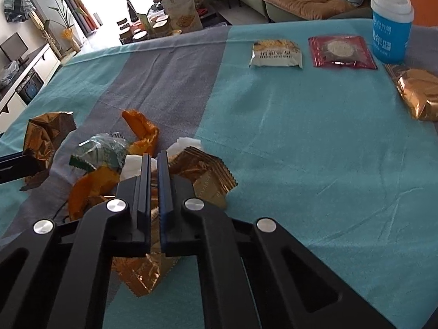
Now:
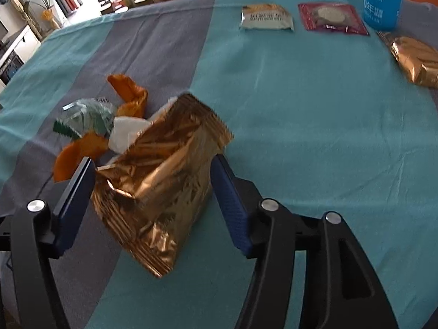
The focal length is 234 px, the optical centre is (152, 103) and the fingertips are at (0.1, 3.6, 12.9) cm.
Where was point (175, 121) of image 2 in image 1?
[182, 165]
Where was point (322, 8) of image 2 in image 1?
[332, 42]
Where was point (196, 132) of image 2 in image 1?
[202, 176]
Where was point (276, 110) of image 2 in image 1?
[279, 151]
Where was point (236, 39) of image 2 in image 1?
[245, 77]
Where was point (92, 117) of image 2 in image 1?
[106, 152]
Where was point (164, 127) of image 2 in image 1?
[172, 169]
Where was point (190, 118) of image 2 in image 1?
[198, 164]
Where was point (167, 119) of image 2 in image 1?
[175, 163]
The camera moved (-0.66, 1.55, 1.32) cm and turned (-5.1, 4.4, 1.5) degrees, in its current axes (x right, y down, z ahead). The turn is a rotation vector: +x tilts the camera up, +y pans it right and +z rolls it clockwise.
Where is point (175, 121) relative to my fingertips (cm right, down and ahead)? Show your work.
Match in image 1: (182, 165)
Lens distortion: too large to triangulate
Depth ~ 13.3 cm
Right of the camera = (x - centre x) * depth / focal length = (175 - 152) * 13.3 / 234 = 1.3 cm
Down from the camera = (y - centre y) * depth / focal length = (121 - 103) * 13.3 / 234 = 1.0 cm
Offset = (right, down, depth) - fingertips = (1.3, 1.0, 13.3) - (0.1, 3.6, 12.9) = (1.2, -2.6, 0.4) cm
Would the fingertips close on that exact spot? no
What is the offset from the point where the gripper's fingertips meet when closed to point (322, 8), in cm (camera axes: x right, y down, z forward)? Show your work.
Match in image 1: (332, 42)
Lens distortion: too large to triangulate
Depth ~ 20.4 cm
Right of the camera ~ 20.1 cm
Down from the camera ~ -11.2 cm
Offset = (right, down, depth) - fingertips = (20.1, -11.2, 20.4) - (0.1, 3.6, 12.9) = (20.0, -14.8, 7.5) cm
Would the fingertips close on that exact spot? no
